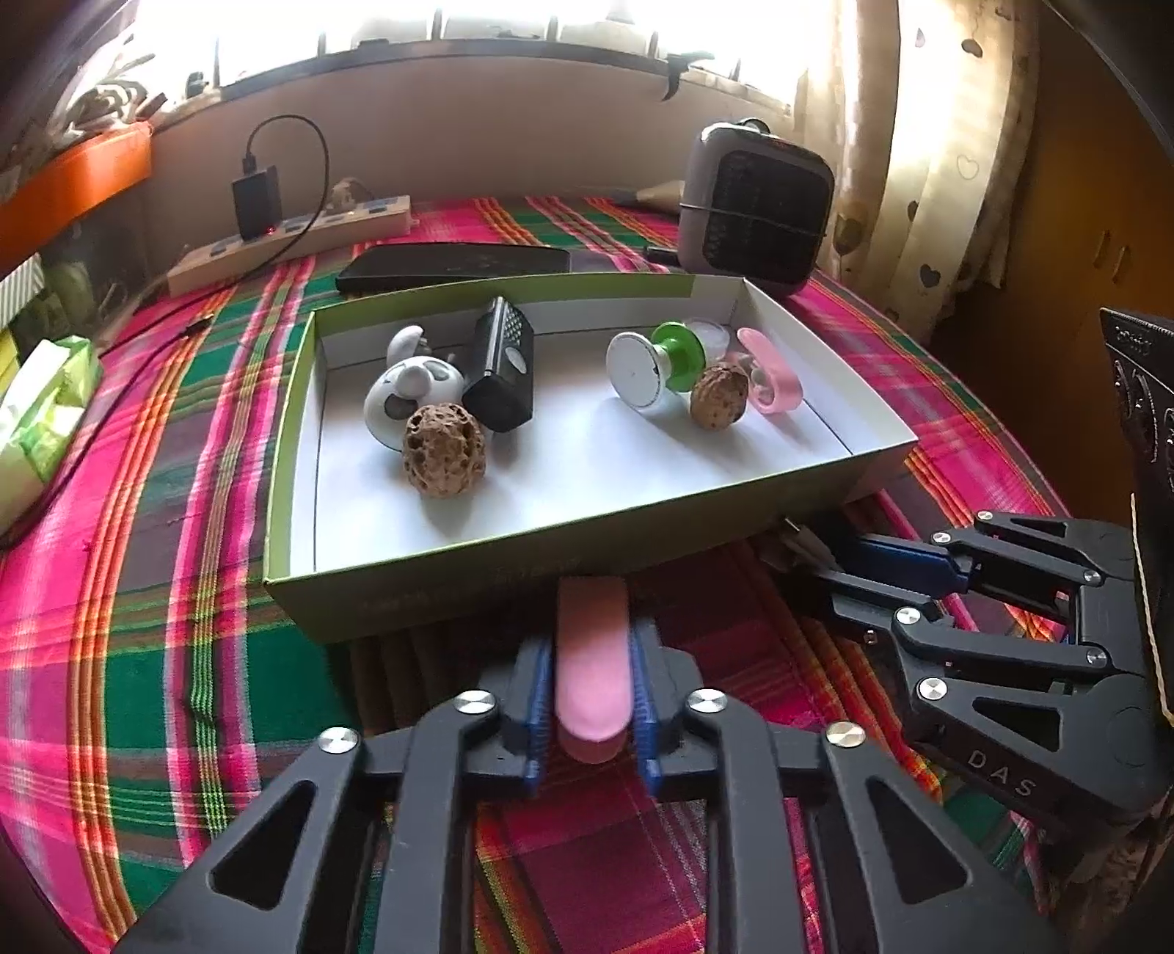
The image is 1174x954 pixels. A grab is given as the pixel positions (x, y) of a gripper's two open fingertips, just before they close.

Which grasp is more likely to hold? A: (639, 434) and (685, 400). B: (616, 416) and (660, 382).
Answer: B

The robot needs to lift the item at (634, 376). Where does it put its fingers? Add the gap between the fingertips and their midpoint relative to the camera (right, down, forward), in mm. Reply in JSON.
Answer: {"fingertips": [[602, 349], [669, 446]], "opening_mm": 71, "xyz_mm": [20, -47, 192]}

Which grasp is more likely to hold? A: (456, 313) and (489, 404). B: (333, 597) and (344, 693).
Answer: A

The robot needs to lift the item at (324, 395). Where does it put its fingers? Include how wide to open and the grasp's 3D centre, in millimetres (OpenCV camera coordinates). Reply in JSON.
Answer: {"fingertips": [[248, 507], [373, 476]], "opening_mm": 50, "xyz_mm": [-97, -2, 136]}

